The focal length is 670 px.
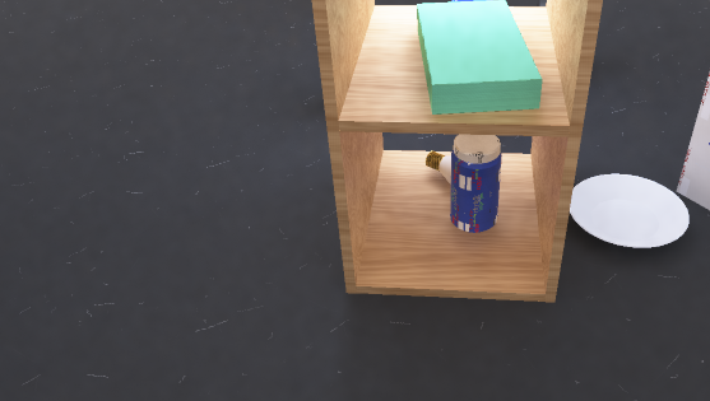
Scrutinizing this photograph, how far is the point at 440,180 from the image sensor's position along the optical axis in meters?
0.999

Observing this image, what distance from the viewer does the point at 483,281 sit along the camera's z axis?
2.711 ft

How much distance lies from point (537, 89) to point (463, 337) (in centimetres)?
30.2

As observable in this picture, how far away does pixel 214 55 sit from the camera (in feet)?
4.649

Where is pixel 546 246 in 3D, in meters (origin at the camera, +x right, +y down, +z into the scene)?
(0.236, 0.057, 0.808)

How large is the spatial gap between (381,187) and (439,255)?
16.9 cm

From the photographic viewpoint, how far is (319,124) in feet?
3.850

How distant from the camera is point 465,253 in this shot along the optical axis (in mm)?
868

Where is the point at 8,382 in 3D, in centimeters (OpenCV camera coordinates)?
(-38.8, 20.5, 78.4)

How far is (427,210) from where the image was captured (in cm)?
94.4

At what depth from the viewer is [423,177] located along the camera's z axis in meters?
1.007

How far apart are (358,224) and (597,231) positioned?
329 mm

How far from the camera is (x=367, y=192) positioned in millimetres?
915

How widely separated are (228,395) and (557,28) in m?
0.559
